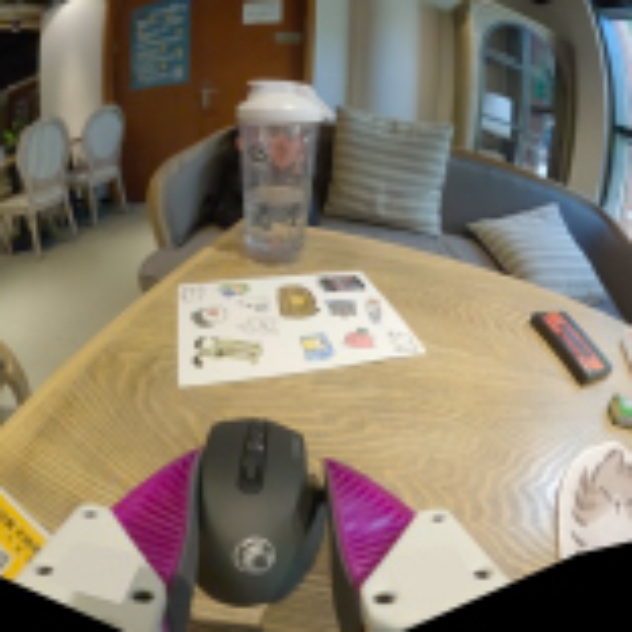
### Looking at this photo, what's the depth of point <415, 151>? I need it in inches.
44.8 in, roughly.

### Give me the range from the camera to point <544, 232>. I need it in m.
1.073 m or so.

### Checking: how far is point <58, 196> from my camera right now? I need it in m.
Maybe 2.042 m.

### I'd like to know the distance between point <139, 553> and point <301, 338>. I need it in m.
0.257 m or so.

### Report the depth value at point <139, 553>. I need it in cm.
Approximately 6.9 cm.

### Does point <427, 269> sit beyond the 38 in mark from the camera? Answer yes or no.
No

